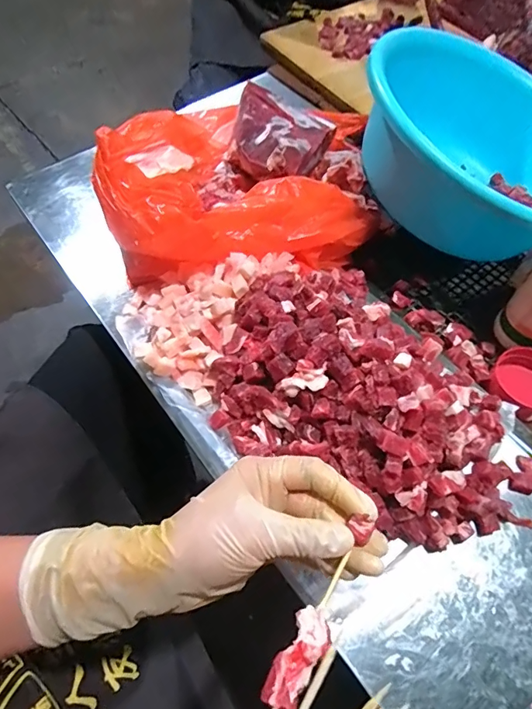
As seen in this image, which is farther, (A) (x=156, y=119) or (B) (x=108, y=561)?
(A) (x=156, y=119)

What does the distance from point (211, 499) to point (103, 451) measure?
0.255 meters

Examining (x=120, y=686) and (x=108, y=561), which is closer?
(x=108, y=561)

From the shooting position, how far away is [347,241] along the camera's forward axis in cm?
46.5

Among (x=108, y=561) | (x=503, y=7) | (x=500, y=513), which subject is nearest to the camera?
(x=108, y=561)

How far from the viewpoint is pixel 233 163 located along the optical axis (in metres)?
0.550

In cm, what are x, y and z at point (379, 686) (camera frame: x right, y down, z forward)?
(7.7, 22.6, 29.9)

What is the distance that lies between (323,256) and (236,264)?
10.1cm

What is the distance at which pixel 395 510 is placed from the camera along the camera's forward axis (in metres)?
0.323

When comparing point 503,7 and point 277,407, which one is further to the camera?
point 503,7

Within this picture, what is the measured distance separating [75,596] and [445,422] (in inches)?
10.50

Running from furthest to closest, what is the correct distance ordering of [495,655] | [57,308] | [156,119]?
[57,308]
[156,119]
[495,655]

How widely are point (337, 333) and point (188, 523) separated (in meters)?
0.189

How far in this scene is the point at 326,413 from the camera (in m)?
0.342

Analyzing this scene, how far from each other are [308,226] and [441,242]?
16.1 centimetres

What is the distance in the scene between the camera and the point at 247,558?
0.232m

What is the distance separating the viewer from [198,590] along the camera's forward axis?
0.240m

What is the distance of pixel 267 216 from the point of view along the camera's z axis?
1.397 feet

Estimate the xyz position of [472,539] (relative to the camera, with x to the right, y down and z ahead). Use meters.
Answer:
(0.164, 0.146, 0.347)

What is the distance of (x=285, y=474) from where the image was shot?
26.1cm

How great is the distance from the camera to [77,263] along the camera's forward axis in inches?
21.05

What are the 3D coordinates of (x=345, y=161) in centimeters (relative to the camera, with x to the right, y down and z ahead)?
(9.2, -22.2, 50.5)

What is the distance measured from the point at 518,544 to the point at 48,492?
1.383 ft
